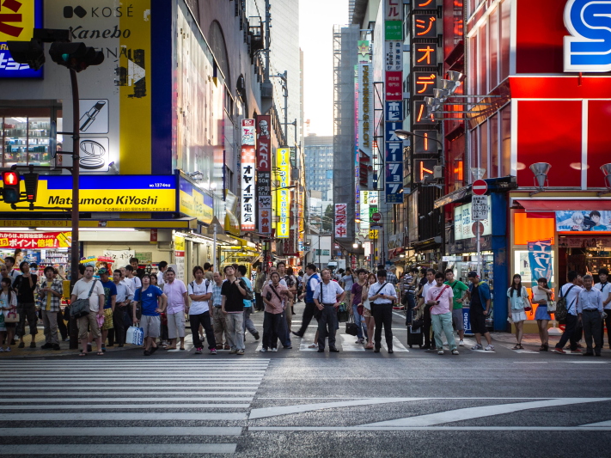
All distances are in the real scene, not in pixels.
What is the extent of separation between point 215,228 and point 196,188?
6.43 metres

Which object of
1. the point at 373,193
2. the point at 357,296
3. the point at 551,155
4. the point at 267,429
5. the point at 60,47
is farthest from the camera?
the point at 373,193

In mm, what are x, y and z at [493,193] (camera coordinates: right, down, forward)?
(6039, -1131, 22813)

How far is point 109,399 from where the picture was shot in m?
9.52

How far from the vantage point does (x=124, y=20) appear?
2497cm

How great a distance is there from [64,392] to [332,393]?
385 cm

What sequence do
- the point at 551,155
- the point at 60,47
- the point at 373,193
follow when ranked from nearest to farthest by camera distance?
the point at 60,47 < the point at 551,155 < the point at 373,193

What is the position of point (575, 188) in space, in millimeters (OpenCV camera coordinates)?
(8516, -1275, 22391)

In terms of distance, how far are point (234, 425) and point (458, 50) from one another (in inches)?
1062

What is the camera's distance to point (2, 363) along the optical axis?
47.7 ft

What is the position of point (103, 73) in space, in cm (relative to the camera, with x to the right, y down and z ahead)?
(-701, -540, 2495)

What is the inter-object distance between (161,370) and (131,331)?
9.44 feet

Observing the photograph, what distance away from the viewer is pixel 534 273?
21608mm

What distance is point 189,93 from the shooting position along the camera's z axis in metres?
28.9

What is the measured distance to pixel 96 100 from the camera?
24874mm

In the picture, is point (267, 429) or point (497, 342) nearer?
point (267, 429)

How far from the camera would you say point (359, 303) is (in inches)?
726

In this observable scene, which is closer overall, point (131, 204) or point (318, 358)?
point (318, 358)

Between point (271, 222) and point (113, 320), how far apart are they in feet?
123

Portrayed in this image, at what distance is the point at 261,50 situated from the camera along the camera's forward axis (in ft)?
220

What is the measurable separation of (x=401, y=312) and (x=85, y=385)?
78.0 ft

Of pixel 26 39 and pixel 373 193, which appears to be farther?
pixel 373 193

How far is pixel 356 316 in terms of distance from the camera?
745 inches
